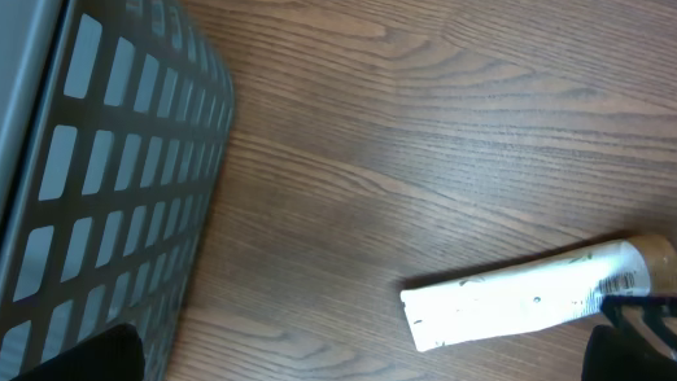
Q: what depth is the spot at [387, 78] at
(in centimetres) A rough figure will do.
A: 37 centimeters
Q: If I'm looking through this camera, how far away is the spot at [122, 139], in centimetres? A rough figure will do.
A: 18 centimeters
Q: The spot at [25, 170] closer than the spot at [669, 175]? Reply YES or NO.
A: YES
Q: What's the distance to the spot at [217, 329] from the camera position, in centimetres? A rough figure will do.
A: 39 centimeters
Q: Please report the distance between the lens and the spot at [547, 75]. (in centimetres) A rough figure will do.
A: 35 centimeters
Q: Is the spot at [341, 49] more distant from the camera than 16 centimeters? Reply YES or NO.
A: YES
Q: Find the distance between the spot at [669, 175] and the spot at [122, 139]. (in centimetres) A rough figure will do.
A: 41 centimeters
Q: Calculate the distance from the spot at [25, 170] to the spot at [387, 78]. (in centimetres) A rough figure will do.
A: 29 centimeters
